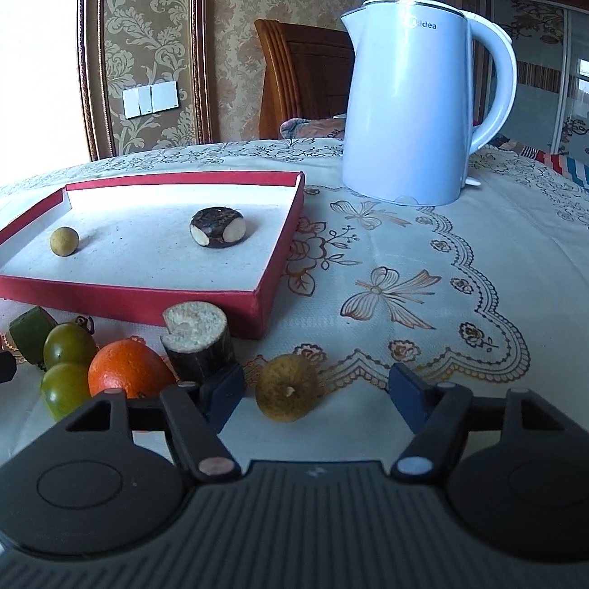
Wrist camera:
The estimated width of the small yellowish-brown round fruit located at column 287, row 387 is 29 mm.
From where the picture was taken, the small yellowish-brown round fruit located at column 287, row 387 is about 137 mm away.
